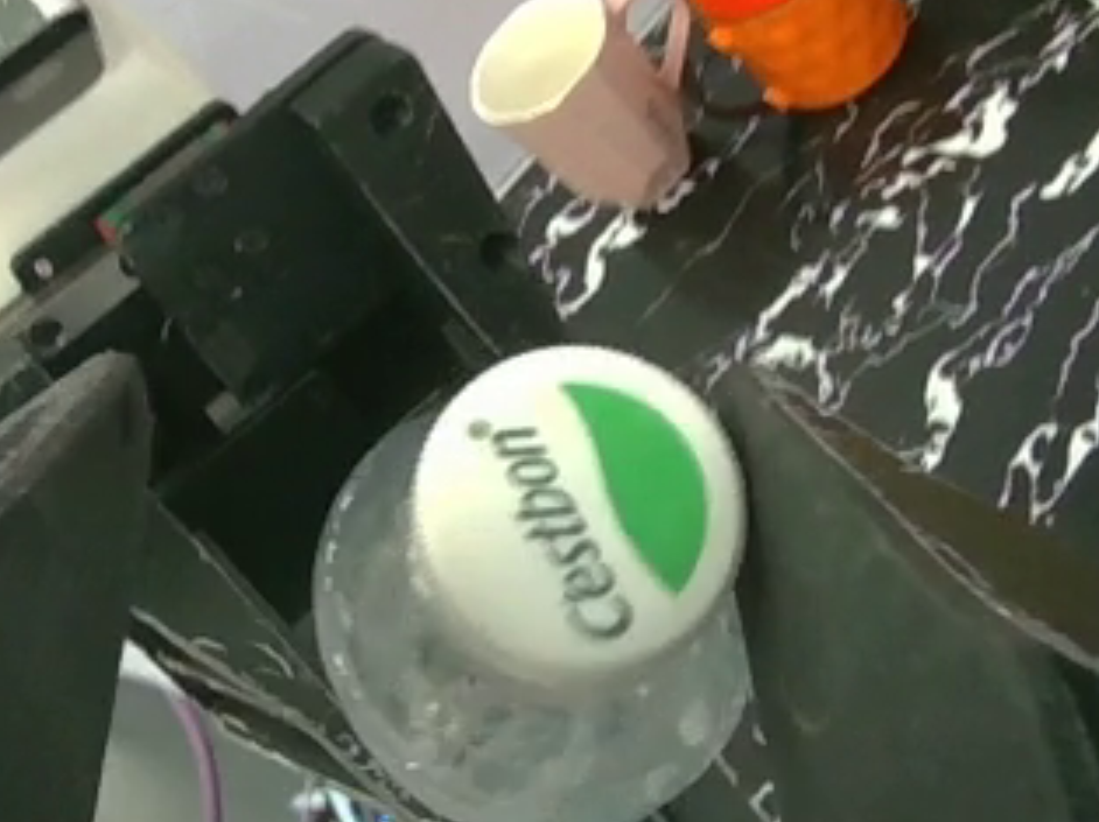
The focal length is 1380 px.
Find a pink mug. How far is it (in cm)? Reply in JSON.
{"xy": [568, 85], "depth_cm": 67.4}
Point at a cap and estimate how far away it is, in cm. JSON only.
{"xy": [575, 470], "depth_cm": 12.9}
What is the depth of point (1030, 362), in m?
0.571
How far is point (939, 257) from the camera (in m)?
0.626
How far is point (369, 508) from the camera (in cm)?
18.9
